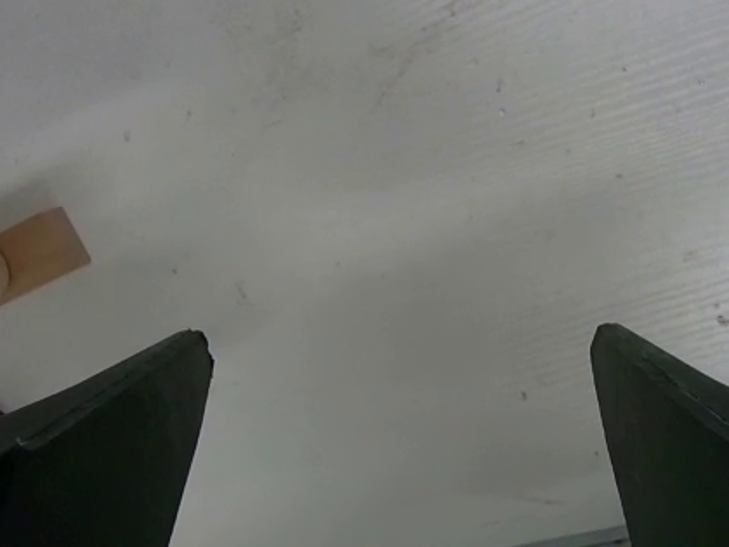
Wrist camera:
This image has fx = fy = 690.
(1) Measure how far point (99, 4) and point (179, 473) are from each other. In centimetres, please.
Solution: Roughly 23.4 cm.
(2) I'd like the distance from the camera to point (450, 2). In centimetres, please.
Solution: Roughly 25.8 cm.
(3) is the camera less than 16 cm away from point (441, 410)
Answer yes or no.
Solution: No.
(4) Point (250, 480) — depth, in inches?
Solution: Roughly 13.7 in.
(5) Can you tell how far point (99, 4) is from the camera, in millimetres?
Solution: Roughly 296 mm.
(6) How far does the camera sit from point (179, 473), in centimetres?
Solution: Roughly 13.5 cm.
